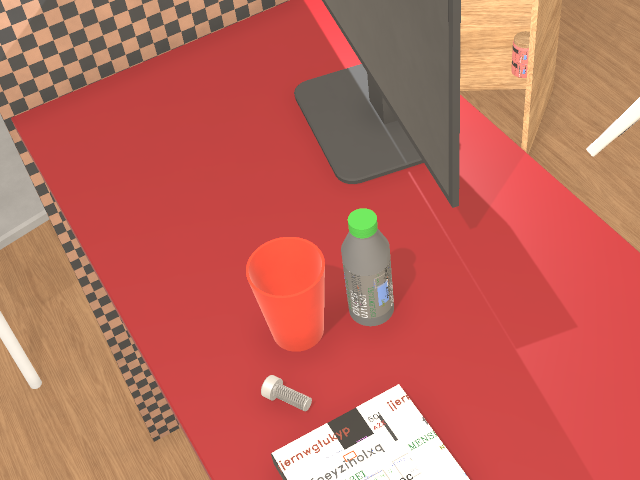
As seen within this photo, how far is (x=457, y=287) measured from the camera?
108.5 cm

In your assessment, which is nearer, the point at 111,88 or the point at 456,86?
the point at 456,86

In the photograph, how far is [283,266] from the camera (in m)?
1.035

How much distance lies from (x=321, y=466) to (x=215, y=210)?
15.93 inches

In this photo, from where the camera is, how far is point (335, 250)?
1.141 meters

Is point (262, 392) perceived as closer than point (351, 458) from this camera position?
No

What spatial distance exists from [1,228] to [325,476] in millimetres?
1198

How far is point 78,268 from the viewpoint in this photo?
5.347 ft

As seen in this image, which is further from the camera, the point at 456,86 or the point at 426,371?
the point at 426,371

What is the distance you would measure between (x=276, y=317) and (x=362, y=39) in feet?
1.327

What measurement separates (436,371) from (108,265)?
16.85 inches

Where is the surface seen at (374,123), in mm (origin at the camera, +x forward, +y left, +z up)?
(1271, -73, 157)

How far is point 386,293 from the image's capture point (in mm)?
1030

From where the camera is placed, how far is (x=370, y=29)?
3.757ft

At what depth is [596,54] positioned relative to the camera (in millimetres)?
2779

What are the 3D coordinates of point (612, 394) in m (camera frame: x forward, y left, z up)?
(0.972, -0.301, -0.159)

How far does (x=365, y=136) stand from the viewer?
1256mm
